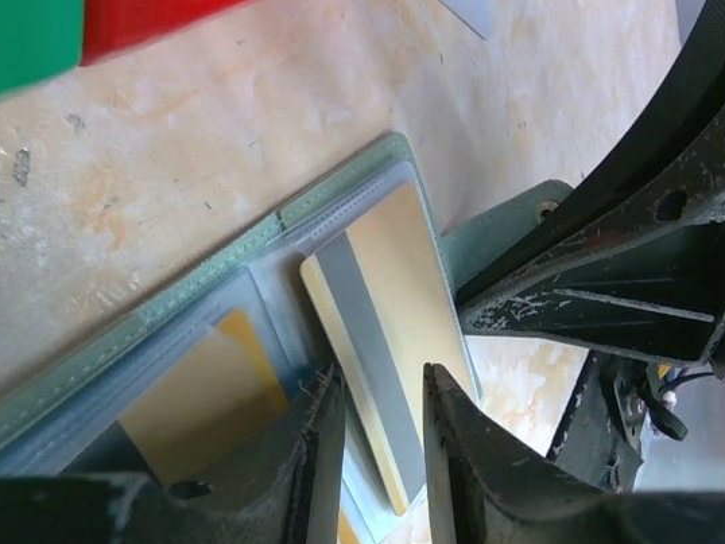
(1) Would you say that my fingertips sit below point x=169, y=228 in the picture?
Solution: Yes.
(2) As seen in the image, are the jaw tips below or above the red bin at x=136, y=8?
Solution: Below.
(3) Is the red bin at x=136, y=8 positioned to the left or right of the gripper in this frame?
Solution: Left.
